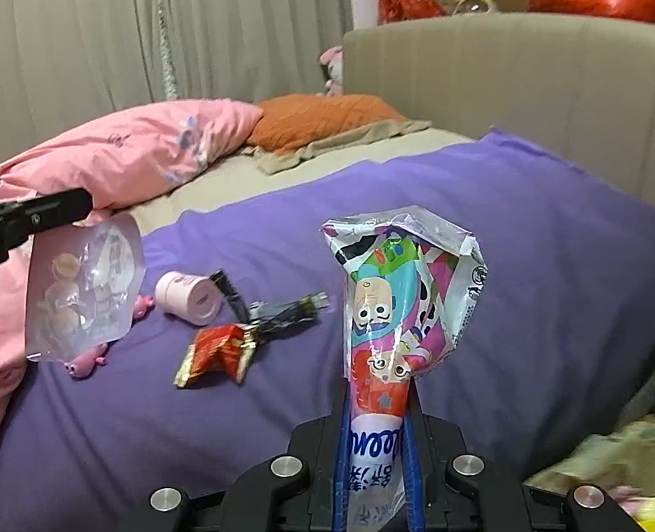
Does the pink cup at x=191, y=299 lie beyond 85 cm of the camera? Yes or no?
no

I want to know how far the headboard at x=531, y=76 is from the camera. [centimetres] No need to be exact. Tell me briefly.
Around 70 cm.

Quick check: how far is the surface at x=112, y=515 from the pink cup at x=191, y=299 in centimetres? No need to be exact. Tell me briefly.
Around 24 cm.

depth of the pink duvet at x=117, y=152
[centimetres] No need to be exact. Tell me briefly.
Looks like 73 cm.

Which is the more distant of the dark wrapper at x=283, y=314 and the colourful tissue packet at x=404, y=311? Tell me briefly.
the dark wrapper

